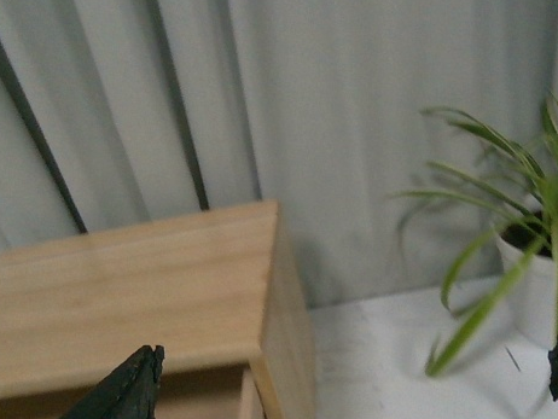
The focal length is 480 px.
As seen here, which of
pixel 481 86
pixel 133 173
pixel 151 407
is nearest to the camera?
pixel 151 407

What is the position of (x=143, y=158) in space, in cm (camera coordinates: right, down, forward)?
(-15.7, -5.8, 56.6)

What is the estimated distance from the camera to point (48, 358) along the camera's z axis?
1.121 ft

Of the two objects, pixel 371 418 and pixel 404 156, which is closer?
pixel 371 418

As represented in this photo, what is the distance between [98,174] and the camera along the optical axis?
588 millimetres

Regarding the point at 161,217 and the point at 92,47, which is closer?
the point at 92,47

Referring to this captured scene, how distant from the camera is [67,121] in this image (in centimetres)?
55.7

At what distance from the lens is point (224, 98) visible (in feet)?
1.763

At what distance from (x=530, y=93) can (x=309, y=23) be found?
0.264m

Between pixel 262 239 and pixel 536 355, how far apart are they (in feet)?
1.103

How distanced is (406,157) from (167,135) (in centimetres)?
28.0

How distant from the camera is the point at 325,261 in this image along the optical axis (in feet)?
2.114

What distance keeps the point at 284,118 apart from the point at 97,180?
0.237 metres

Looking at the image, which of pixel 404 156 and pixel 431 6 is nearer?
pixel 431 6

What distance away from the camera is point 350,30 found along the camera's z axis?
1.690 feet

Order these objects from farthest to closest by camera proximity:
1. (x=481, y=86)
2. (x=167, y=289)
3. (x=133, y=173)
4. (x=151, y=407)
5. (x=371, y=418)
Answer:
(x=133, y=173)
(x=481, y=86)
(x=371, y=418)
(x=167, y=289)
(x=151, y=407)

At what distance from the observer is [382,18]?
0.509 metres

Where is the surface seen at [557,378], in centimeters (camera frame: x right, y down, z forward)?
(5.9, 3.6, 9.7)

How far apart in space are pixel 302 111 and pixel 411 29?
0.143 metres

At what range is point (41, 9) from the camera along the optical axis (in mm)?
513

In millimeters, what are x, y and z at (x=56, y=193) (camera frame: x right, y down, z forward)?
(-273, -19, 599)

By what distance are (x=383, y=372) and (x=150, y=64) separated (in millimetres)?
430

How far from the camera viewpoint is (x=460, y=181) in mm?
578
